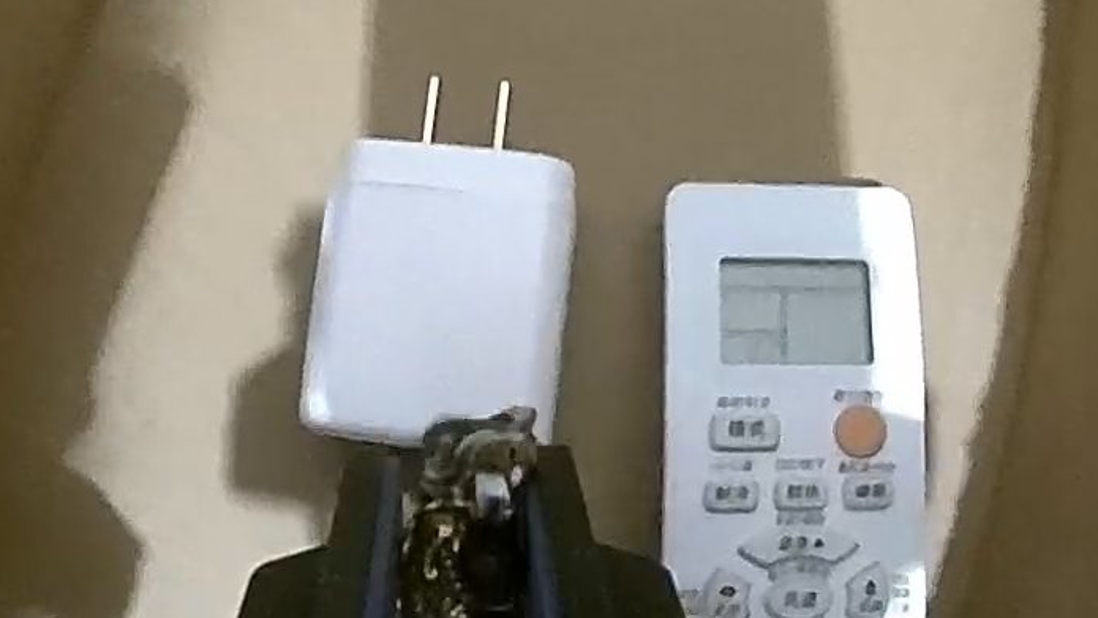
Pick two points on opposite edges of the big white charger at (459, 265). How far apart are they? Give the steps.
Actual size ≈ 4.2 cm
Opposite edges: (320, 250), (569, 277)
Apparent size = √((569 − 320)² + (277 − 250)²) = 250 px
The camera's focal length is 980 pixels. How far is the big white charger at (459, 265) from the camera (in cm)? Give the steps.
Distance = focal length × actual size / apparent size = 980 × 4.2 / 250 = 16.5 cm
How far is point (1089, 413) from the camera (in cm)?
13.6
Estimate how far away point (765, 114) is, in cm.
18.4
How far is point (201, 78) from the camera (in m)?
0.20
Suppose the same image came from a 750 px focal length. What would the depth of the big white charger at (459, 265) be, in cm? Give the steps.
Distance = focal length × actual size / apparent size = 750 × 4.2 / 250 = 12.6 cm
